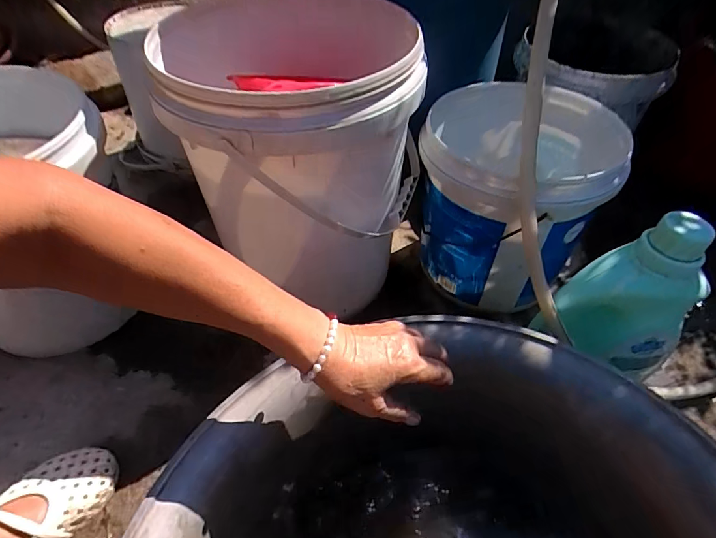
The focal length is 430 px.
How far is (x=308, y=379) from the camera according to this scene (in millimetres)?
336

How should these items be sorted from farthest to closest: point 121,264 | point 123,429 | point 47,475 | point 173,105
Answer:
point 123,429, point 47,475, point 173,105, point 121,264

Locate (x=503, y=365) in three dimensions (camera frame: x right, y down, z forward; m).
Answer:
(0.158, 0.105, 0.471)

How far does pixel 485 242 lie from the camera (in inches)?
23.07

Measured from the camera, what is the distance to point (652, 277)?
0.442 m

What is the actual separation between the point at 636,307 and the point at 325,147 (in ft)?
1.191

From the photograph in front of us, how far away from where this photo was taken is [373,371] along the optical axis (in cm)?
34.0

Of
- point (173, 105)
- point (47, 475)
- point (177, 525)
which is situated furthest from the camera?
point (47, 475)

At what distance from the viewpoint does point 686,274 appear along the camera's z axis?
0.433 m

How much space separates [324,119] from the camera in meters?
0.396

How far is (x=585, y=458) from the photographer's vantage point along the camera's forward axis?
1.460 feet

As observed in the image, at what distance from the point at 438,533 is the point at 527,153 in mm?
424

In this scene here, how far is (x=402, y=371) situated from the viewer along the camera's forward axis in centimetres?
34.4

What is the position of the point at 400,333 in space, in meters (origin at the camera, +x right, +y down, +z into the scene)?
(0.036, 0.055, 0.368)

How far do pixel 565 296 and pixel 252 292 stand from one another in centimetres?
35.4

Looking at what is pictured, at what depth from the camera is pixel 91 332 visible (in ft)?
2.061

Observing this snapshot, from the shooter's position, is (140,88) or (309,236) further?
(140,88)

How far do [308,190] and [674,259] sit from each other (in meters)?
0.372

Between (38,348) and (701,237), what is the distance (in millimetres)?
833

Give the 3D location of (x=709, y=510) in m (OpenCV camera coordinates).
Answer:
(0.314, 0.215, 0.386)

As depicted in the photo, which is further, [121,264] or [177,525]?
[177,525]

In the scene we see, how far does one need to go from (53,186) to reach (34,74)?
42.5 cm

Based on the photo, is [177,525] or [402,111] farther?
[402,111]
